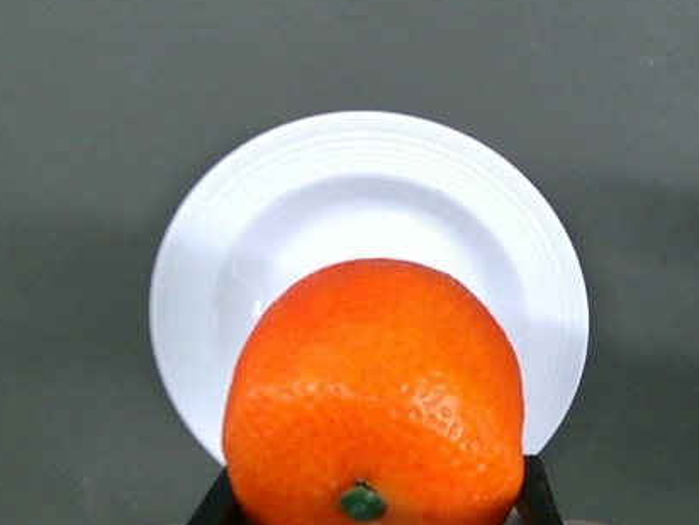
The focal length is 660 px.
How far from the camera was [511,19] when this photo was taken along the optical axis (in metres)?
0.319

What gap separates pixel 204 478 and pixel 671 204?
0.313m

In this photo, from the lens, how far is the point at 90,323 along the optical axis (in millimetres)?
391

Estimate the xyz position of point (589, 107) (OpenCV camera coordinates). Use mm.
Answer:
(123, -79, 325)

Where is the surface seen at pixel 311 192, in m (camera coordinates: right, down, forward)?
(-0.018, -0.035, 0.334)

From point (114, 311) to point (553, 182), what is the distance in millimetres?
254

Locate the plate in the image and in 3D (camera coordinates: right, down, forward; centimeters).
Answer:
(370, 194), at (1.1, -3.4, 33.5)

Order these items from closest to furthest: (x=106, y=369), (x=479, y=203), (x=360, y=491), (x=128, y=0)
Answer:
(x=360, y=491) < (x=479, y=203) < (x=128, y=0) < (x=106, y=369)

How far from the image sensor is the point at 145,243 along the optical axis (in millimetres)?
374

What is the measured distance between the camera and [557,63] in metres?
0.321

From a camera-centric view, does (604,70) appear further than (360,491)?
Yes

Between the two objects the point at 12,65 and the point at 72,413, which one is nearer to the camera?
the point at 12,65

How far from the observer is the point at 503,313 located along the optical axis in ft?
1.107

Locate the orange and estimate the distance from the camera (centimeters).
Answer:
(375, 422), 12.1 centimeters

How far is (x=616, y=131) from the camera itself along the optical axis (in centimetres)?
32.6

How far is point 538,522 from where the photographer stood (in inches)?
4.79

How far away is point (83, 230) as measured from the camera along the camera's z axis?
37.7 centimetres

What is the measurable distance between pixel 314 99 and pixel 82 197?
0.452 feet

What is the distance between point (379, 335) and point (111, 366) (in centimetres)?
30.7
